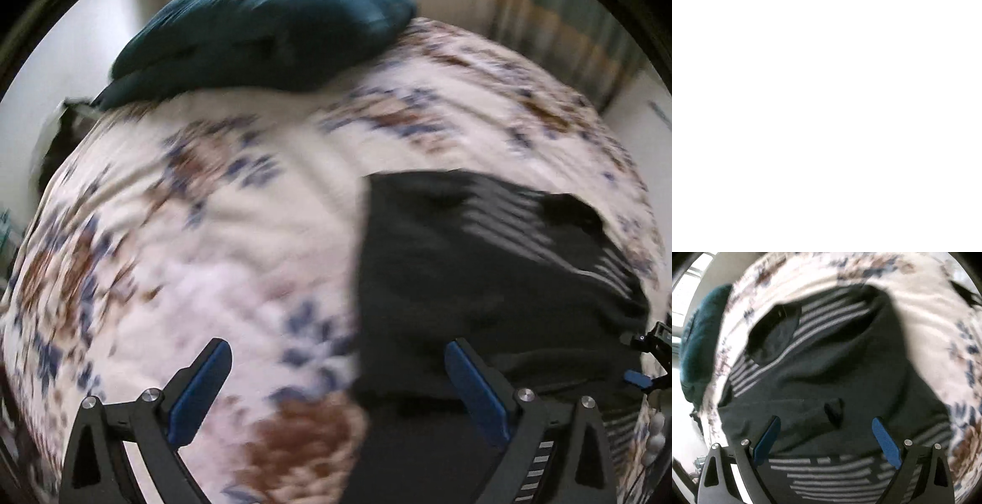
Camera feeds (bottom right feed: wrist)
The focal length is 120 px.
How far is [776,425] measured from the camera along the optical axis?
9.8 centimetres

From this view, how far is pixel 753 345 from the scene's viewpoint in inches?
8.40

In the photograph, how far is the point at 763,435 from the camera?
7.7 centimetres

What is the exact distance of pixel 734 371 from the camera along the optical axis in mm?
259

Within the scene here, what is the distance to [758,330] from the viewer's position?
20.8 cm

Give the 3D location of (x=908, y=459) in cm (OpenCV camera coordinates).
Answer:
(4.9, 4.4, 4.6)

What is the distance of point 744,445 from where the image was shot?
0.061 meters

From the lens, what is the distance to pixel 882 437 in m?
0.084

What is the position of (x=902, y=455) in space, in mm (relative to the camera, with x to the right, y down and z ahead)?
(49, 46, 54)

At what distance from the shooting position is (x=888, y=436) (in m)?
0.075

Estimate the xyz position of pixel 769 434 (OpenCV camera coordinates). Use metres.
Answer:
(-0.046, 0.041, 0.083)

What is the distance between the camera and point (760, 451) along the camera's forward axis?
0.213 ft
